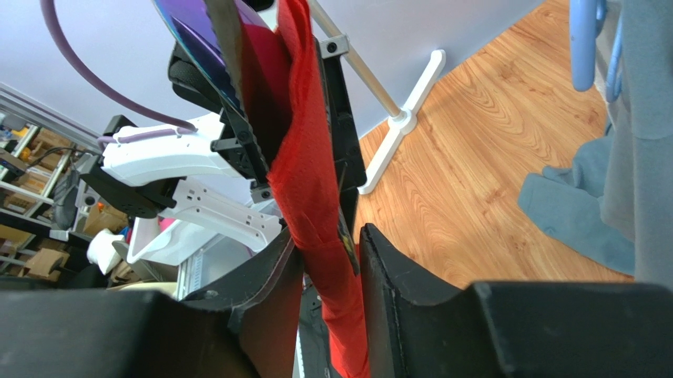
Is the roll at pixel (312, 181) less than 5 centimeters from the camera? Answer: no
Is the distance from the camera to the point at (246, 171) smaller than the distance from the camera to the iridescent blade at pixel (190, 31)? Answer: no
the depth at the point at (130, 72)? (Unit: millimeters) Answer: approximately 662 millimeters
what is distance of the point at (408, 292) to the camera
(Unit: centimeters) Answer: approximately 7.2 centimeters
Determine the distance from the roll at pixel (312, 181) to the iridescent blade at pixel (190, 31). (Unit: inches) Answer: approximately 2.2 inches
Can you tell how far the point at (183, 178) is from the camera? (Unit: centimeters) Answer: approximately 51.2 centimeters
